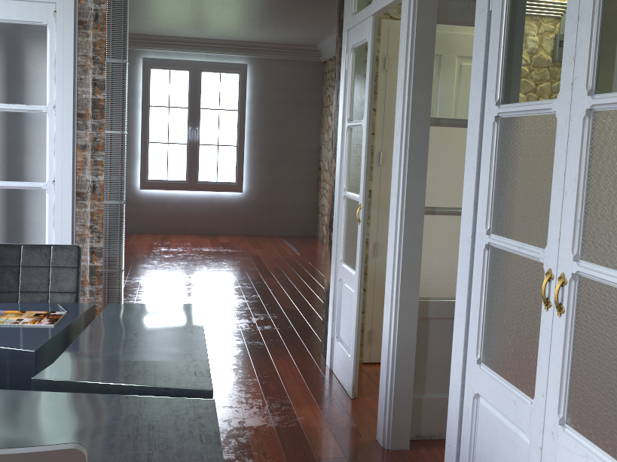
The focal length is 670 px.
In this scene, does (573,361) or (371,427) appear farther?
(371,427)

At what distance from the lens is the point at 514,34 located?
214cm

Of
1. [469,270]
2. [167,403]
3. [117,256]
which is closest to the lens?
[167,403]

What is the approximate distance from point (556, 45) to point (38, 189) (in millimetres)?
2890

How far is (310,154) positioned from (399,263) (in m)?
7.60

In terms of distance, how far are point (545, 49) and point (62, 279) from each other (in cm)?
241

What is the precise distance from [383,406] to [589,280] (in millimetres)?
1756

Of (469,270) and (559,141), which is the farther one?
(469,270)

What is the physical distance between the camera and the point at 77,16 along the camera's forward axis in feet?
11.9

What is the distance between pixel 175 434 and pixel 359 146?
2.42m

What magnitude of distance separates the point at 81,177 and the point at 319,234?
6.98 metres

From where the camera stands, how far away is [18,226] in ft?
13.3

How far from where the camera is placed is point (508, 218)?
2.17 metres

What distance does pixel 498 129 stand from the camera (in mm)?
2243

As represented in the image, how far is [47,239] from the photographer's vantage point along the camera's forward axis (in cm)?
376

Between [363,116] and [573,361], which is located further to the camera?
[363,116]

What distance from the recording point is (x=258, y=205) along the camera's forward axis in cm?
1058

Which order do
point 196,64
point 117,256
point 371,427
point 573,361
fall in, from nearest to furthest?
point 573,361
point 371,427
point 117,256
point 196,64

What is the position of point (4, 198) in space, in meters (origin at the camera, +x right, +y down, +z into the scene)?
(-1.86, -0.20, 4.01)

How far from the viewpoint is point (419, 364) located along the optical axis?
339 cm

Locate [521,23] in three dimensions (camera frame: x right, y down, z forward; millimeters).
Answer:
(668, -652, 2101)

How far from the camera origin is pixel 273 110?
1042 cm

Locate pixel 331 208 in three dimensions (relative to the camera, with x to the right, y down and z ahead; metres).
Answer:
(0.16, -0.16, 4.55)
